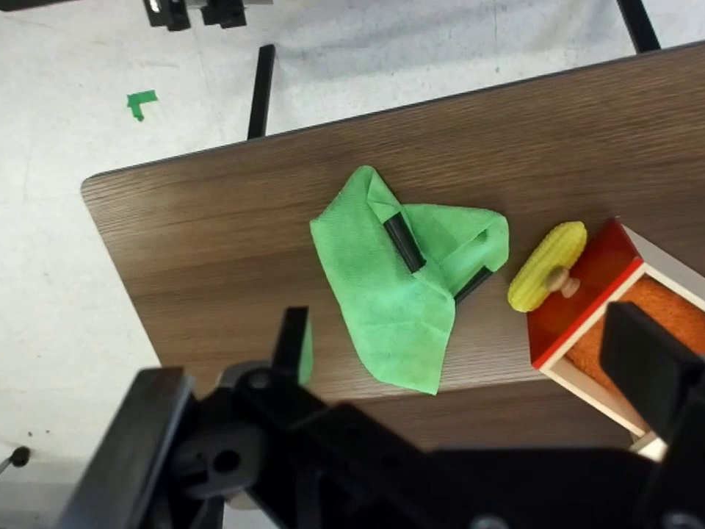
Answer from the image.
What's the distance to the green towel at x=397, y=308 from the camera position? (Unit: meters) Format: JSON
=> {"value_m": 0.476}
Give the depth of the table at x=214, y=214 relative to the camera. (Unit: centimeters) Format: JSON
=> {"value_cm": 51.3}
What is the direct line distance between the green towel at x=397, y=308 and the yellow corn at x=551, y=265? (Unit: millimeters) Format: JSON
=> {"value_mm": 135}
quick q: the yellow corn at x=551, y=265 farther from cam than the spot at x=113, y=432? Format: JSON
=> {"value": true}
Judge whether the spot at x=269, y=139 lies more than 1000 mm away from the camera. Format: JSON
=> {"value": false}
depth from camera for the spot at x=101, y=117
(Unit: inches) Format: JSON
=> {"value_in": 52.0}
